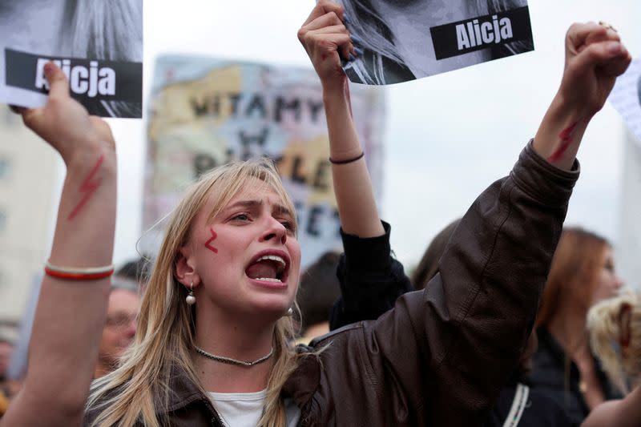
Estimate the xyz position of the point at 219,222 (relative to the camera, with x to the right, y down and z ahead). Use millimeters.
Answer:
(-285, 25, 2361)

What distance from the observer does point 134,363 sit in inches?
90.0

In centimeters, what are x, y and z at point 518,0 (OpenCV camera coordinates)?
(50, -54, 212)

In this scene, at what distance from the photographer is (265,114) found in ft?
19.4

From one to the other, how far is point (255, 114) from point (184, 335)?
143 inches

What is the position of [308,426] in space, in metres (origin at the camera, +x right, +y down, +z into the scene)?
(-0.03, 0.53, 2.07)

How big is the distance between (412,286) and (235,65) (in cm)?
364

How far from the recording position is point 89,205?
1.66 metres

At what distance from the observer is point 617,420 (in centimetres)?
277

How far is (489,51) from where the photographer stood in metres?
2.13

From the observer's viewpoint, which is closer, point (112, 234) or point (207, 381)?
point (112, 234)

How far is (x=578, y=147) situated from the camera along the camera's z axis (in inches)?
75.0

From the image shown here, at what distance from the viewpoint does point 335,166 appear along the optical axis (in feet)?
8.13

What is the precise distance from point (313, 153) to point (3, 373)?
2.53 metres

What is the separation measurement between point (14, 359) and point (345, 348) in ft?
12.4

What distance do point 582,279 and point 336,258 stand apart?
1.26 meters

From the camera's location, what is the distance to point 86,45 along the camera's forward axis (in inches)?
72.8

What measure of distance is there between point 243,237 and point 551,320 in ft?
7.45

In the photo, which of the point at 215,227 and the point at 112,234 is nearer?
the point at 112,234

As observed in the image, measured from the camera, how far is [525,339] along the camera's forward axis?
2.02m

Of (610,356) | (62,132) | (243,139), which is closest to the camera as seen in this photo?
(62,132)

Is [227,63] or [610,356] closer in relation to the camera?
[610,356]

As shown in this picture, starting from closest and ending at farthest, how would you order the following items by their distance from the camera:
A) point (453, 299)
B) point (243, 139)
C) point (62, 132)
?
1. point (62, 132)
2. point (453, 299)
3. point (243, 139)
